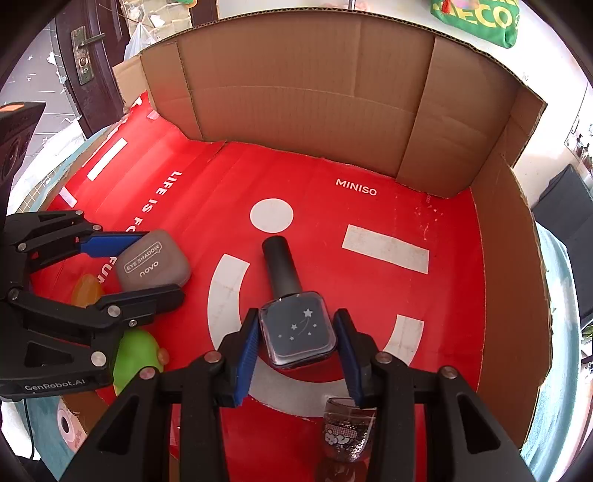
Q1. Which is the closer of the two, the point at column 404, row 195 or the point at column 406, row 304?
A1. The point at column 406, row 304

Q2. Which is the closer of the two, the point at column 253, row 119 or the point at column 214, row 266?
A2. The point at column 214, row 266

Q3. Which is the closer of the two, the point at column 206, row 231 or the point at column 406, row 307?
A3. The point at column 406, row 307

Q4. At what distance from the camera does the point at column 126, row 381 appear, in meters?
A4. Approx. 0.079 m

